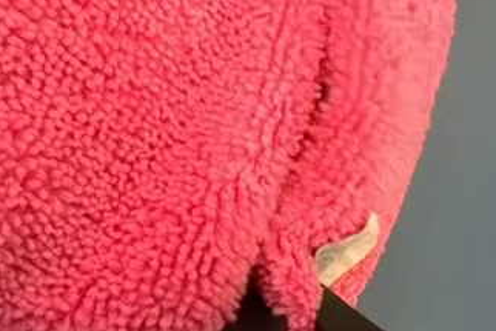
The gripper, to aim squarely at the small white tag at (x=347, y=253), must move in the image up.
